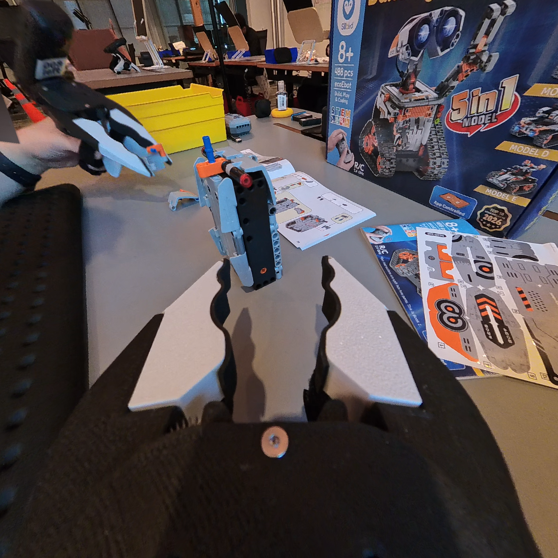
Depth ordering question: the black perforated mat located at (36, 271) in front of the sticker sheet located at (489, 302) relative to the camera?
nope
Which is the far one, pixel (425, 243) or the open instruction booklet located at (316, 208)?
the open instruction booklet located at (316, 208)
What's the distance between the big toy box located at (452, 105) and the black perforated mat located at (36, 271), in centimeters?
46.3 cm
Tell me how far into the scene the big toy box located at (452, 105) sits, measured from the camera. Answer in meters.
0.245 m
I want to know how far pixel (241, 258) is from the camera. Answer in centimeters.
19.6 cm
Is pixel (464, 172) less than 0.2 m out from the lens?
nope
